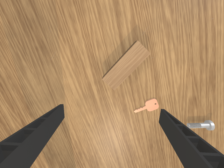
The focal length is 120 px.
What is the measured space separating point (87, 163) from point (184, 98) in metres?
0.309

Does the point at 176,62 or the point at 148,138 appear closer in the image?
the point at 176,62

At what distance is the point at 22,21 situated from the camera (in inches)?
8.98

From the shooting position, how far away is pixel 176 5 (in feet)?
0.708

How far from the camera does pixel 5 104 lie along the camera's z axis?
28.1 centimetres

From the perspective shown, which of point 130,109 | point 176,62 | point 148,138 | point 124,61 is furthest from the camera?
point 148,138

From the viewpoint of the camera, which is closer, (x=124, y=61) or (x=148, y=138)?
(x=124, y=61)

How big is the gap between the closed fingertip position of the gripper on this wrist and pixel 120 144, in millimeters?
226

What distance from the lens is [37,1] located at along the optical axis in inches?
8.58

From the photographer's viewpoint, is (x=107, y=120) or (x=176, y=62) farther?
(x=107, y=120)

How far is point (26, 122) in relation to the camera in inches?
11.57

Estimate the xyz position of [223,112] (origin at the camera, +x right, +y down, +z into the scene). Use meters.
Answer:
(0.265, 0.067, 0.276)

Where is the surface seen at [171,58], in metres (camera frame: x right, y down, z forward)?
(0.123, -0.054, 0.243)

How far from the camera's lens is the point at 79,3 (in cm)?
21.8

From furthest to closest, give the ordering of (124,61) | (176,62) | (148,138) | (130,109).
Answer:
(148,138) → (130,109) → (176,62) → (124,61)

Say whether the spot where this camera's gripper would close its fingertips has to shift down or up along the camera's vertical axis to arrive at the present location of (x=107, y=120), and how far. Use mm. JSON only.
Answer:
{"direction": "down", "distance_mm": 60}

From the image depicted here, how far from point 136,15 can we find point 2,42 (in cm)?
27.5

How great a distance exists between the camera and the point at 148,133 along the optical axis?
297 millimetres

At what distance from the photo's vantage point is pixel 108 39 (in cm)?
23.5

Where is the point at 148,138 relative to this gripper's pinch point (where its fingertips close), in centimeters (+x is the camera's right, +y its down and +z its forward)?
(9.6, 10.9, 17.7)

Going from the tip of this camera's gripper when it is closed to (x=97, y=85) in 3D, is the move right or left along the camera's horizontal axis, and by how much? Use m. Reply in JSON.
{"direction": "left", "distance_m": 0.032}

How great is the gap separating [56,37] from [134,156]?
13.77 inches

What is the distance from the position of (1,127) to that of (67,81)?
0.223 metres

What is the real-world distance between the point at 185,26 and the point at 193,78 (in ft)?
0.361

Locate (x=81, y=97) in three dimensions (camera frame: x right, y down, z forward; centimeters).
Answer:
(-7.1, 3.1, 27.2)

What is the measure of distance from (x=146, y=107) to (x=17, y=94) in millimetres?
303

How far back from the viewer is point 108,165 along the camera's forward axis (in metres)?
0.330
